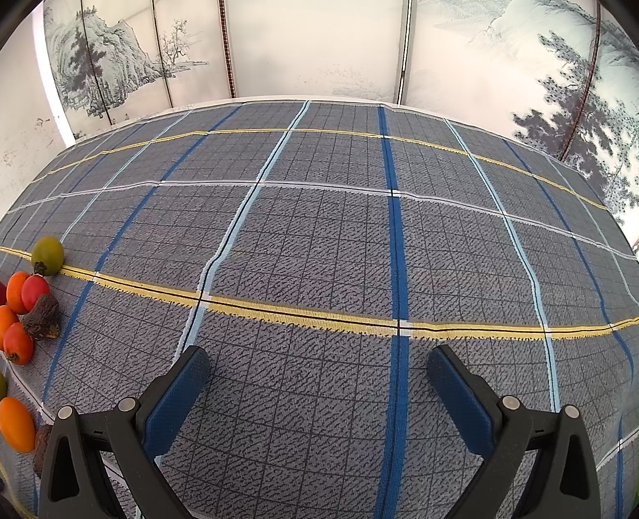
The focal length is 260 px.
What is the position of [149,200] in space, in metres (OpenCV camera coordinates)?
(-0.147, -0.053, 0.187)

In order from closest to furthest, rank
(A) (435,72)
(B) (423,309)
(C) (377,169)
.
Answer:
(B) (423,309)
(C) (377,169)
(A) (435,72)

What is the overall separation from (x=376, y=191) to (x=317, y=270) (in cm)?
8.5

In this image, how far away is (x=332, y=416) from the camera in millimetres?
93

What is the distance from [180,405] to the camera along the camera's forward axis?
2.75 inches

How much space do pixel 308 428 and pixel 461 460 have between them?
71 mm

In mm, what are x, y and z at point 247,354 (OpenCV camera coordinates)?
(-33, 43, 110)

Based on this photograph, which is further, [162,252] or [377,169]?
[377,169]

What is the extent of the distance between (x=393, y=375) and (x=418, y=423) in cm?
2.5

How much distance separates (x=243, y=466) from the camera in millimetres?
77

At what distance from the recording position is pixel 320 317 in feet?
0.402

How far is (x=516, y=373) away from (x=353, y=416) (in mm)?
90

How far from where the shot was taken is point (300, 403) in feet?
0.316

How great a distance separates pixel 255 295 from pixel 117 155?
1.131ft

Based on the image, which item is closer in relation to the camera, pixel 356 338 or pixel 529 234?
pixel 356 338

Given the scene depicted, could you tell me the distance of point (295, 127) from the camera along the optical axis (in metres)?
0.265

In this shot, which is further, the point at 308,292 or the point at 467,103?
the point at 467,103

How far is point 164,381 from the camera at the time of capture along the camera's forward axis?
6.9 centimetres

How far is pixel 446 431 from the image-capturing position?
0.085m

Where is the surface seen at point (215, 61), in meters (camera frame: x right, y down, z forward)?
(-0.325, -0.631, 0.592)

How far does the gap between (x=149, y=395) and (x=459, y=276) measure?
0.526ft

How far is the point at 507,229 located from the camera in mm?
166

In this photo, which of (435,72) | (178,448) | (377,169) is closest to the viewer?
(178,448)
